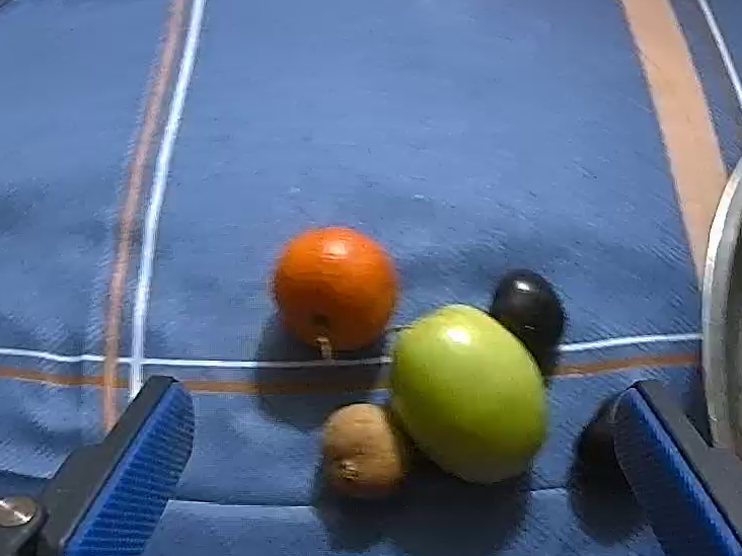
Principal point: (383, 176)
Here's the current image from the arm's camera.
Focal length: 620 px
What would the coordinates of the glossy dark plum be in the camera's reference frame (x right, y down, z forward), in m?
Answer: (0.038, 0.028, 0.179)
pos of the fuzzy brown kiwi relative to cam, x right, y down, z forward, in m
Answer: (-0.009, 0.064, 0.158)
